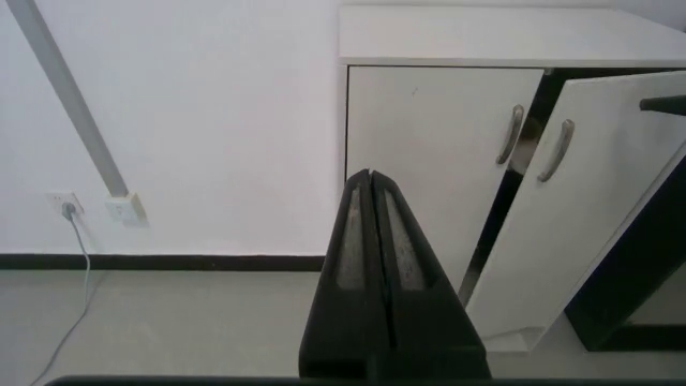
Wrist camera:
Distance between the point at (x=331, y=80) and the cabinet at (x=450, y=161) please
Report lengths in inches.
Roughly 11.9 in.

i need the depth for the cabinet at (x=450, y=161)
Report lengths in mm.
Roughly 490 mm from the viewpoint.

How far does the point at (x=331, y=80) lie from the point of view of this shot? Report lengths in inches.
Close to 26.4 in.

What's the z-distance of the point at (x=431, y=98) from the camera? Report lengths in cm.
It's 42.5 cm away.

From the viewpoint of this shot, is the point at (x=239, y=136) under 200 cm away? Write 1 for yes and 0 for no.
1

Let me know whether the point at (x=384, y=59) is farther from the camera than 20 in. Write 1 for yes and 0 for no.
0

